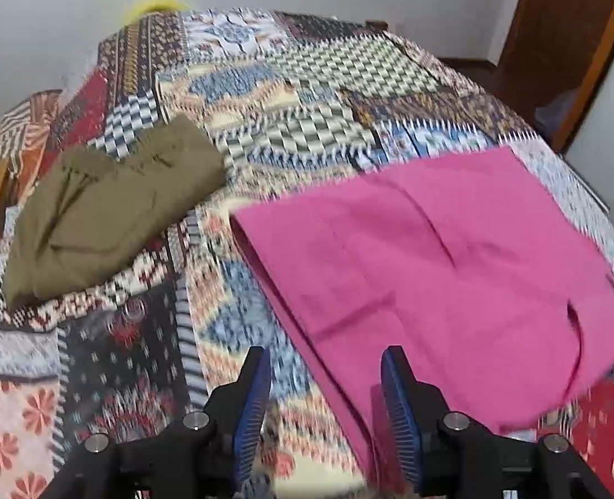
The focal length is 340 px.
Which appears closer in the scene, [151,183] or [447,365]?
[447,365]

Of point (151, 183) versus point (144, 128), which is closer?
point (151, 183)

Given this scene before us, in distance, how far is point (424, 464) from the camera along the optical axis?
6.3 centimetres

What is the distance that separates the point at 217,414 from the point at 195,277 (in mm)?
144

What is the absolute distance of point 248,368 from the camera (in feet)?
0.333

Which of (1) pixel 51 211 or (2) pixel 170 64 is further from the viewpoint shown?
(2) pixel 170 64

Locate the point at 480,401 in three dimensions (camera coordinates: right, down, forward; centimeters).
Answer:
(7.7, 6.8, 12.8)

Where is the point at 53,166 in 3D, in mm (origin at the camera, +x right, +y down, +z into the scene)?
(-292, -99, 307)

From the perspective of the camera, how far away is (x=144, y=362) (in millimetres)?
211

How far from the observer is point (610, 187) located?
0.989m

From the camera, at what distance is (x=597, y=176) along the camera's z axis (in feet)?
3.415

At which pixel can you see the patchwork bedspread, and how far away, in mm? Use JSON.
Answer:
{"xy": [130, 357], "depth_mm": 222}

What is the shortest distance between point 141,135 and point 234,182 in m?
0.198

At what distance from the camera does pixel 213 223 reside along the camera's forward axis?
0.804 ft

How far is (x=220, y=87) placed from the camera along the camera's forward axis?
0.419 meters

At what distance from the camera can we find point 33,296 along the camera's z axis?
0.235m

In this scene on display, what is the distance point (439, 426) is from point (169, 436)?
0.066 metres

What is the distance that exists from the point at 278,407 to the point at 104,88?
1.893 ft
